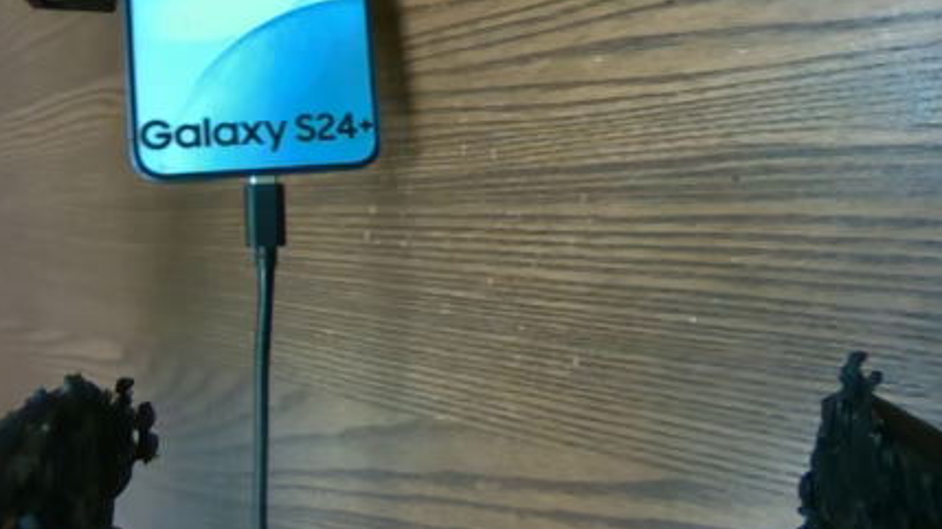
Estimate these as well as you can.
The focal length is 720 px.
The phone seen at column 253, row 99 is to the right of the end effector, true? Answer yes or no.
No
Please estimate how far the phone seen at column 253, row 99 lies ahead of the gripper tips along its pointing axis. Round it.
5 inches in the pointing direction.
